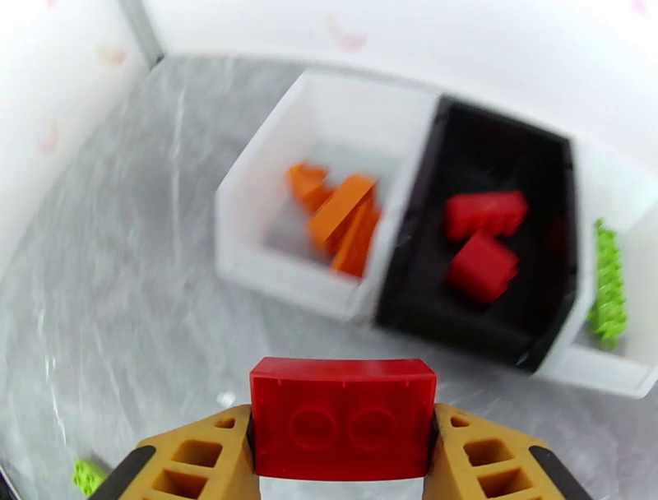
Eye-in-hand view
Q: How far off is point (523,182) from whoever took this picture?
A: That's 10.7 inches.
Q: How far is point (156,71) from me, looking through this camera?
A: 18.6 inches from the camera.
Q: Point (205,178) is how far from the camera?
A: Close to 13.1 inches.
Q: Report the depth value at point (453,335).
A: That's 8.0 inches.
Q: What is the direct line distance between point (156,71) and point (56,340)?
A: 18.2 inches
Q: Of point (302,460) and point (135,21), which one is farther from the camera?
A: It would be point (135,21).
Q: camera to point (56,340) distance pls
A: About 10.4 inches.
Q: How much is the distance from point (135,21) to point (453,335)?
A: About 27.4 inches.
